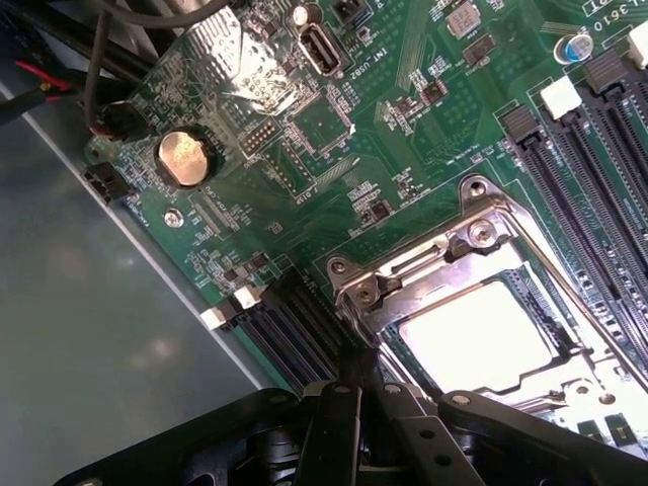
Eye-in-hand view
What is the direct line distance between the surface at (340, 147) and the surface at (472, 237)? 5.2 centimeters
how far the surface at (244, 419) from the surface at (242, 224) 8.0 centimeters
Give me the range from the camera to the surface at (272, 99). 13.2 centimeters
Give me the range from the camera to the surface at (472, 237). 12.6 centimeters
